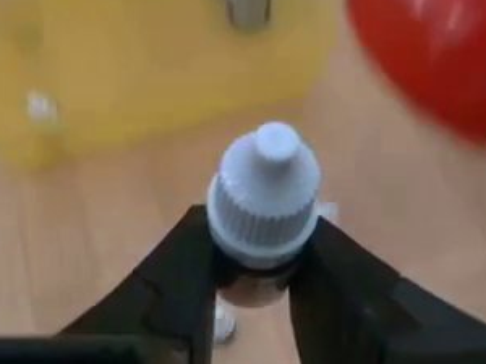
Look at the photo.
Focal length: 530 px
Prompt: Quick one: depth of the yellow tray?
Response: Approx. 435 millimeters

Prompt: Could you tell me the width of the cap seen at x=261, y=194?
Response: Approx. 16 millimeters

Prompt: the depth at the cap seen at x=261, y=194?
Response: Approx. 77 millimeters

